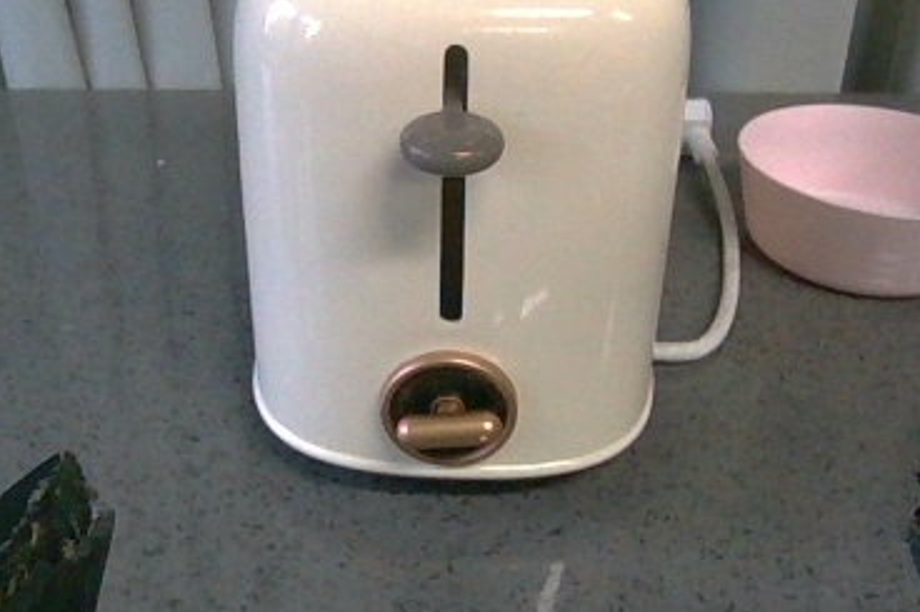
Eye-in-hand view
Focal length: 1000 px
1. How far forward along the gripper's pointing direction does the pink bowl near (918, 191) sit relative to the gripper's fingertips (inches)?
13.4 inches.
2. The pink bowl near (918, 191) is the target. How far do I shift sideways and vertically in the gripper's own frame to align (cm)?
Right by 23.6 centimeters, down by 13.8 centimeters.
